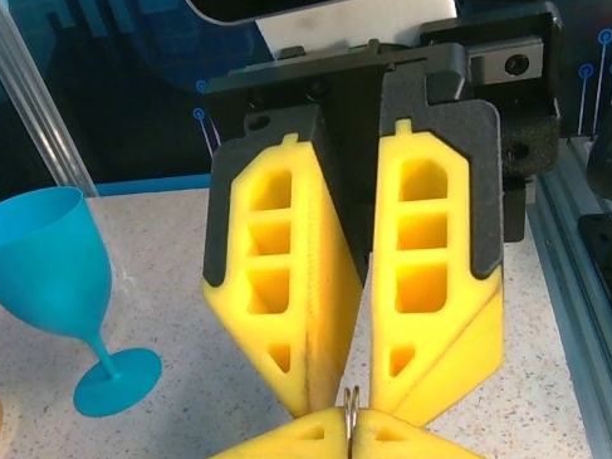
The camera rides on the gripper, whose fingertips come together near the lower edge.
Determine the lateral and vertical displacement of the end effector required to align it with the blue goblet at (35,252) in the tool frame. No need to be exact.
20 centimetres to the left, then 6 centimetres down

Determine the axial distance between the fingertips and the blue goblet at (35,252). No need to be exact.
20 centimetres

